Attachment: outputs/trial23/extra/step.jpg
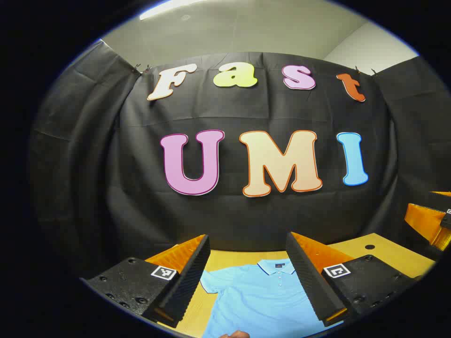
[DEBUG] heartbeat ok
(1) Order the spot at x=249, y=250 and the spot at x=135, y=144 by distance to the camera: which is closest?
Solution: spot at x=249, y=250
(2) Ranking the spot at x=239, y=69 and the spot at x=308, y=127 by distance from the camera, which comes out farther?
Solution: spot at x=239, y=69
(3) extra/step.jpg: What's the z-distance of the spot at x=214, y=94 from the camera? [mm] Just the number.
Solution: 693
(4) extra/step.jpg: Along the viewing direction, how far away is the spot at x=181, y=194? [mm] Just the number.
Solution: 627
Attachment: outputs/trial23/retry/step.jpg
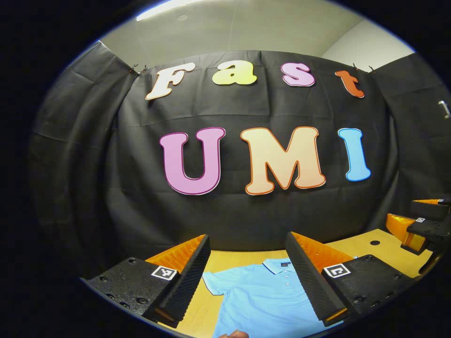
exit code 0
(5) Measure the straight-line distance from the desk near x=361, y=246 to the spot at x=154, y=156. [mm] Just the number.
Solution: 1047
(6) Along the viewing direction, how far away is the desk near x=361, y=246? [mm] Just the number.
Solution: 346
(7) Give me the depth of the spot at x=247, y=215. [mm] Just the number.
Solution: 569
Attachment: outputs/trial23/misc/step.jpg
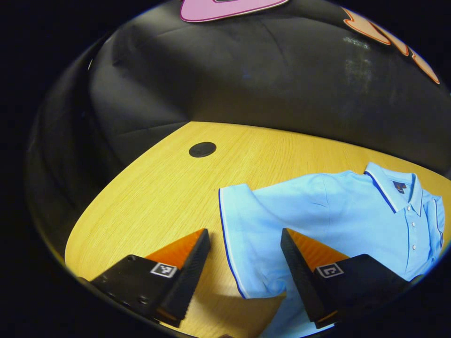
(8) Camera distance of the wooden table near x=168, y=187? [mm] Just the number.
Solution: 201
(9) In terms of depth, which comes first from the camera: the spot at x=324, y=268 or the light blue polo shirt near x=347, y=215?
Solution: spot at x=324, y=268
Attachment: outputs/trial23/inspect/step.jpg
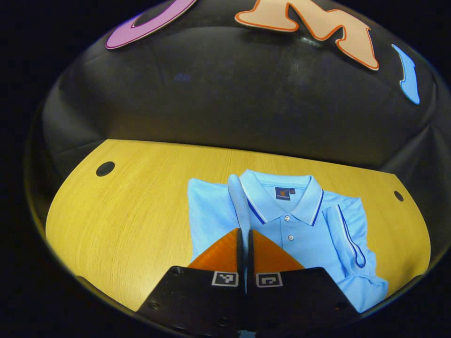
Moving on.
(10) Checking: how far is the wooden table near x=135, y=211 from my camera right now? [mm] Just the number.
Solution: 192
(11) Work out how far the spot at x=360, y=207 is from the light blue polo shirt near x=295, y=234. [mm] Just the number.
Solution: 160
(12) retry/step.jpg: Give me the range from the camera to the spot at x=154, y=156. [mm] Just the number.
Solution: 660
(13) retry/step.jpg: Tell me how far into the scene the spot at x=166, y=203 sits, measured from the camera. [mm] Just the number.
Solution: 625
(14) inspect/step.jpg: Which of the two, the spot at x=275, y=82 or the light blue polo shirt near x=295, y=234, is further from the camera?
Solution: spot at x=275, y=82
